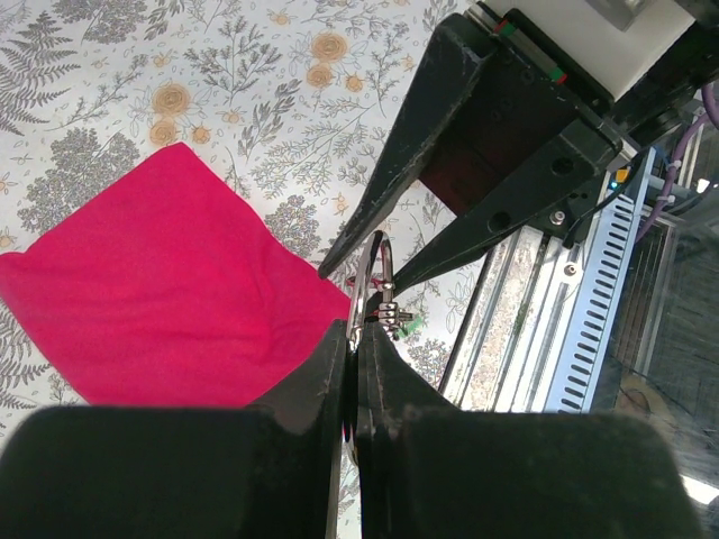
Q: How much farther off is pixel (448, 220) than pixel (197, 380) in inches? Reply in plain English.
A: Taking pixel (197, 380) as the reference, pixel (448, 220) is farther away by 2.7 inches.
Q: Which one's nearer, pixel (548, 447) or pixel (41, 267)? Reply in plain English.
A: Between pixel (548, 447) and pixel (41, 267), the one that comes first in depth is pixel (548, 447).
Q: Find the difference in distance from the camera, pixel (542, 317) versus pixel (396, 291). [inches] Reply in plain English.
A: Pixel (542, 317) sits deeper in the scene than pixel (396, 291), by 8.5 inches.
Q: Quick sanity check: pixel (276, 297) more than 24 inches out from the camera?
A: no
